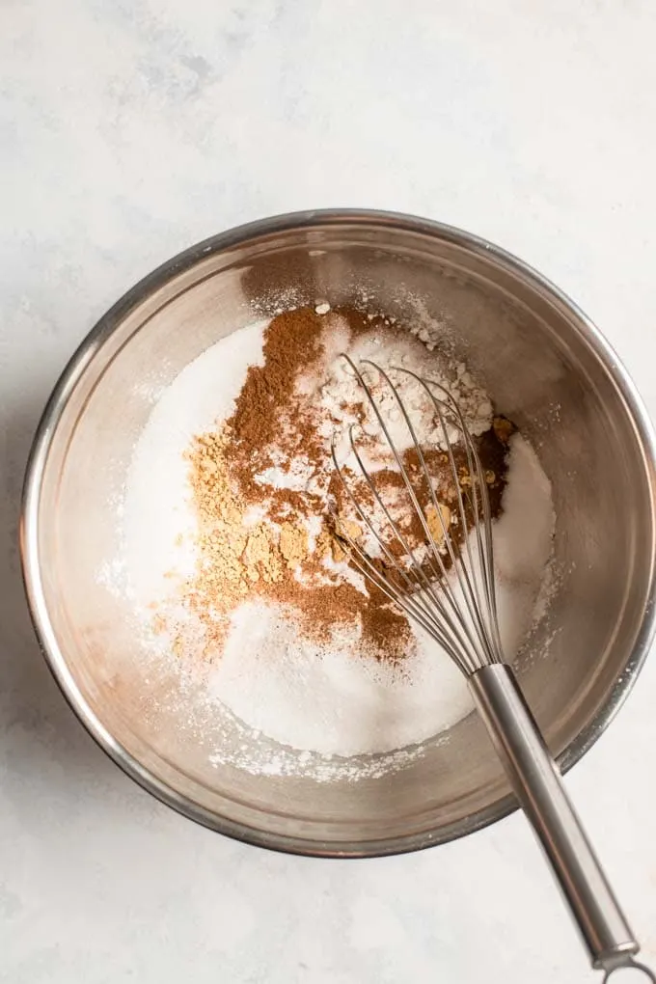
[request] How far off is the whisk loop at pixel (430,574) from whoever took this picture?
[reply] 55.8 centimetres.
[request] How far off is the whisk handle from whoever took this picture?
[reply] 45.2 centimetres.
[request] How far off is the spot at (194,640) from whoever took this picture?
[reply] 54.6 centimetres.
